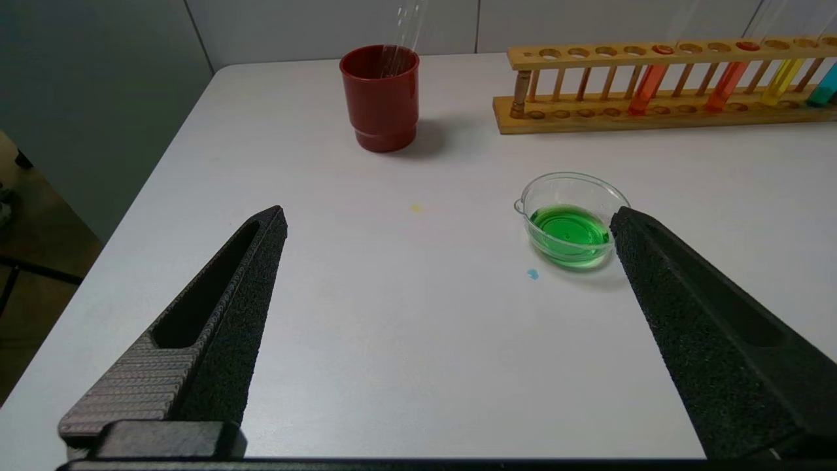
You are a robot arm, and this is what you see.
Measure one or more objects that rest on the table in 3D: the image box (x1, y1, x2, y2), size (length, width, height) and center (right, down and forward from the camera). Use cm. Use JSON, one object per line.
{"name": "glass bowl", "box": [514, 172, 630, 269], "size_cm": [9.5, 8.7, 2.8], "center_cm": [13.2, -1.7, 37.7]}

